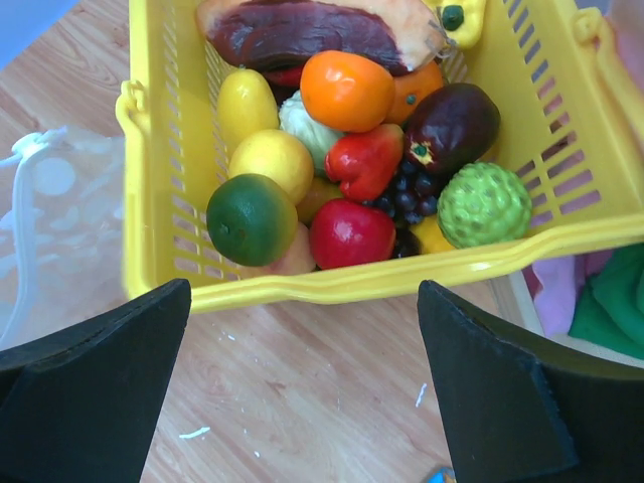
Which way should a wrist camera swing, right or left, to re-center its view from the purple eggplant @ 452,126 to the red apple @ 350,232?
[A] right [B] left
B
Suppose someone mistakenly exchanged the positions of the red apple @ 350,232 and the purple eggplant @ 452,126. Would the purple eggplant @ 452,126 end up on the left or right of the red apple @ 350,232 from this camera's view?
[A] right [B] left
B
